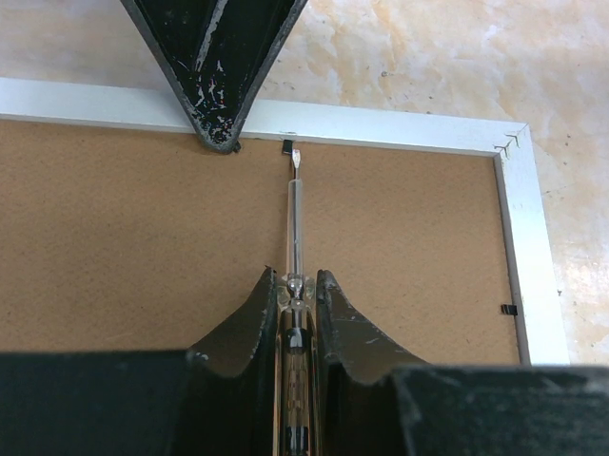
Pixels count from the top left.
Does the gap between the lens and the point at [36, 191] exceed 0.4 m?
no
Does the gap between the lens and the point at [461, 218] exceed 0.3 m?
no
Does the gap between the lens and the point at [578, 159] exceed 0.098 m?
yes
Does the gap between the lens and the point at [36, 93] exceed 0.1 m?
yes
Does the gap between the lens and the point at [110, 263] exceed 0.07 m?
yes
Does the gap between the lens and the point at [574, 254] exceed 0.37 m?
no
